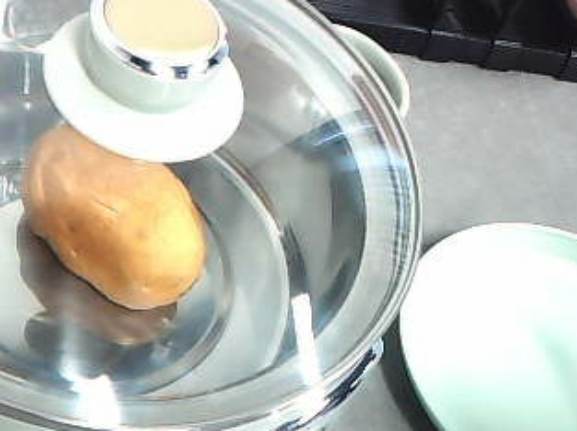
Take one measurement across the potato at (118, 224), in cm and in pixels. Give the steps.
Real size ≈ 8.3 cm
Endpoints: (25, 186), (204, 260)
Size in the image = sqrt((204 - 25)^2 + (260 - 186)^2) = 194 px
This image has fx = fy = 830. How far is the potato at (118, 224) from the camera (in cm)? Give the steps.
Depth = focal length * real size / size in the image = 830 * 8.3 / 194 = 35.5 cm
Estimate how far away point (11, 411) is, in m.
0.253
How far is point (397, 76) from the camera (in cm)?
40.9
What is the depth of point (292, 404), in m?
0.286
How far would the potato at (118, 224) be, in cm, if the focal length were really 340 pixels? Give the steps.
Depth = focal length * real size / size in the image = 340 * 8.3 / 194 = 14.5 cm
